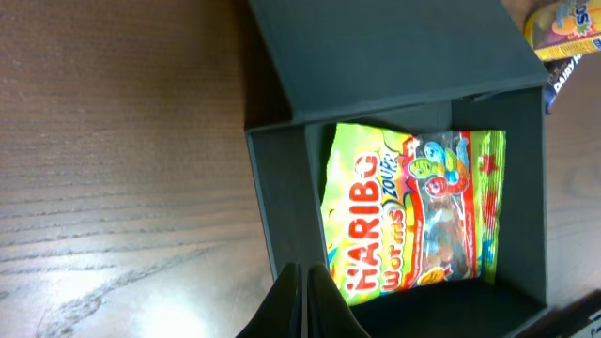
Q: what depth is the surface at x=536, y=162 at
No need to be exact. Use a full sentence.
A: The distance from the camera to the surface at x=536, y=162 is 23 centimeters.
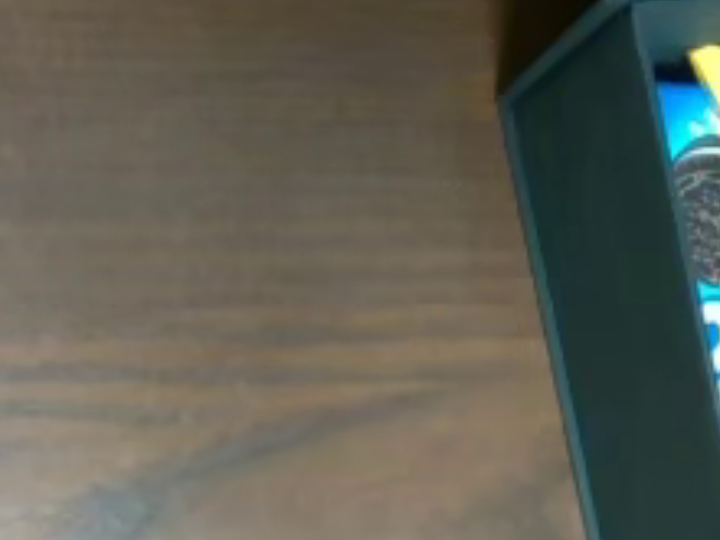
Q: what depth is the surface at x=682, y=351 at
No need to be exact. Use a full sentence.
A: The distance from the camera to the surface at x=682, y=351 is 22 centimeters.
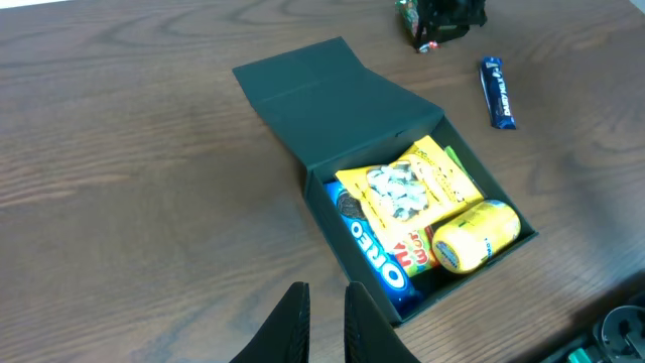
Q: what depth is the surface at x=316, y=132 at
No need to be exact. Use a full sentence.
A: The distance from the camera to the surface at x=316, y=132 is 41 centimeters.
